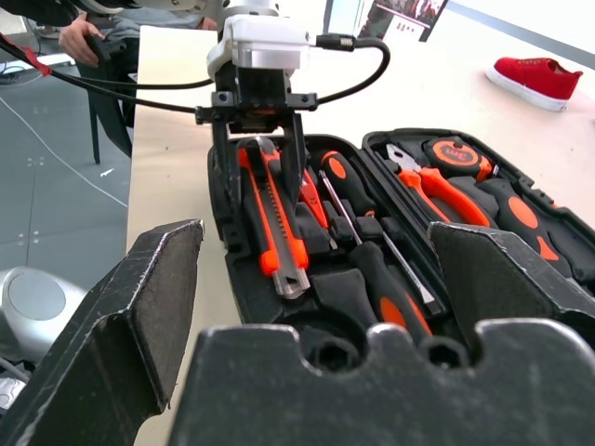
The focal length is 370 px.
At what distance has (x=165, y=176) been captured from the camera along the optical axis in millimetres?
320

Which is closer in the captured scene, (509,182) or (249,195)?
(249,195)

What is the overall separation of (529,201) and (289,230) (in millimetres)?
226

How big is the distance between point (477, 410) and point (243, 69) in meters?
0.230

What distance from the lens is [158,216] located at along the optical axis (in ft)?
0.915

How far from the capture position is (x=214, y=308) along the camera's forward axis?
227mm

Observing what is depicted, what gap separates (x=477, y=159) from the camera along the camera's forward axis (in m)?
0.360

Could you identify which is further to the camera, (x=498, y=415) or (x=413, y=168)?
(x=413, y=168)

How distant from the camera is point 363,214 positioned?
0.286 m

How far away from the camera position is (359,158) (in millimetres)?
335

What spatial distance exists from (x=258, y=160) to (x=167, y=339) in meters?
0.212

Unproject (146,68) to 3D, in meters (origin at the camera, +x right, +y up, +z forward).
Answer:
(-0.201, 0.201, 0.493)

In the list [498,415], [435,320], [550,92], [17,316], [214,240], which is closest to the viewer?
[498,415]

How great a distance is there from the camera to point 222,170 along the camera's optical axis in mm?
245

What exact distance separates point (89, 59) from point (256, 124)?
0.854 meters

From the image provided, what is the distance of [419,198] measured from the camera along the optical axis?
0.979ft

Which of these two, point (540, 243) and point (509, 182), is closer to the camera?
point (540, 243)

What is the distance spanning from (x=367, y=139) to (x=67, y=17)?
278 millimetres

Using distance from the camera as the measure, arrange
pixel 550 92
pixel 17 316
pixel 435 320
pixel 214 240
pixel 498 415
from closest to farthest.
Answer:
pixel 498 415, pixel 435 320, pixel 214 240, pixel 17 316, pixel 550 92

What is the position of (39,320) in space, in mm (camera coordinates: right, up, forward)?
(-235, -94, 332)

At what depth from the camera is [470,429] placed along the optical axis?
3.9 centimetres

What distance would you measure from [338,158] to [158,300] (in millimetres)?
277

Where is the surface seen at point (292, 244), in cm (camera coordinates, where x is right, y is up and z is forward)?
(-0.2, -1.6, 22.7)
